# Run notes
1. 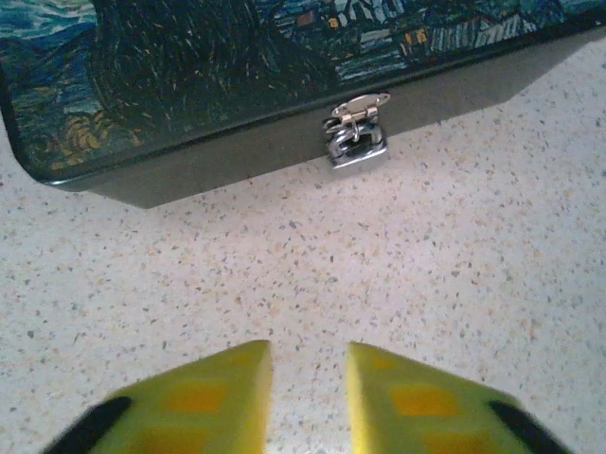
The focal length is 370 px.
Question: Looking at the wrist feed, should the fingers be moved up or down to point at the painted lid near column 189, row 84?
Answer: Needs to go up.

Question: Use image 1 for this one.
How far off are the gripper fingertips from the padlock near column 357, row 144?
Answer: About 11.3 centimeters from the padlock near column 357, row 144.

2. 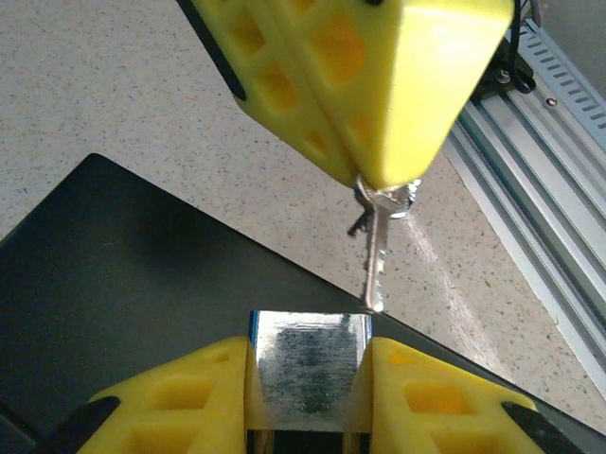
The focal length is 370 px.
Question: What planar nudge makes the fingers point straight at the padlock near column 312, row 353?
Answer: Adjust 0.1 centimeters right and 0.9 centimeters up.

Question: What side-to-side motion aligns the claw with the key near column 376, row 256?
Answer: Maybe 1.3 centimeters right.

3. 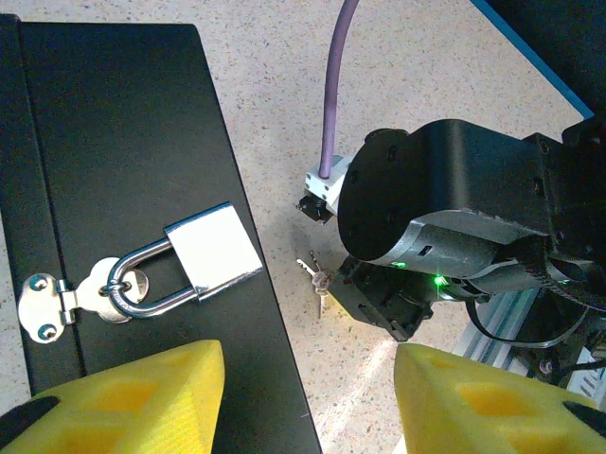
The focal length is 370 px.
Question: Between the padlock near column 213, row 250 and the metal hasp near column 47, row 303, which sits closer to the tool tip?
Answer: the padlock

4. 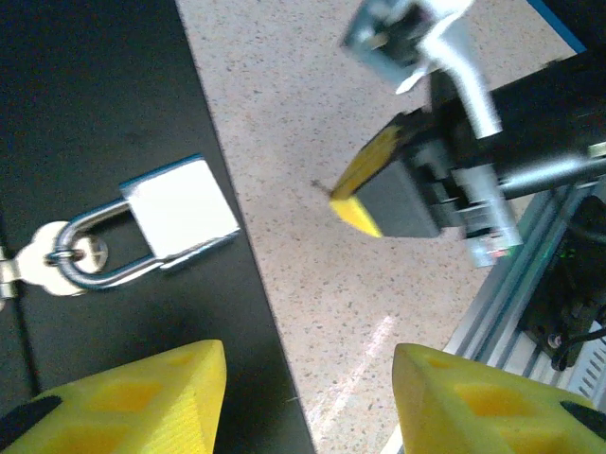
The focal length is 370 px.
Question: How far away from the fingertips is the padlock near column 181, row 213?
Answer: 5.7 centimeters away.

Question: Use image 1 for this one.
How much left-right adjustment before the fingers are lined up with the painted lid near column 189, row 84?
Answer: Around 4.2 centimeters left.

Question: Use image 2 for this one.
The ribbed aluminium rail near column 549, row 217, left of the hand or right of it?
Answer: I'm going with right.

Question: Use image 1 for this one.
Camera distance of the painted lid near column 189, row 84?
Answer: Somewhere near 12.7 centimeters.

